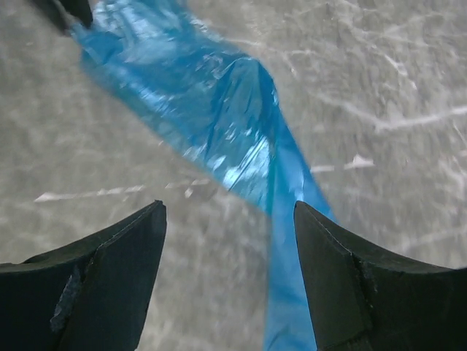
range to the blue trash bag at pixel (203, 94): 26 centimeters
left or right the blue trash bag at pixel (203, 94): left
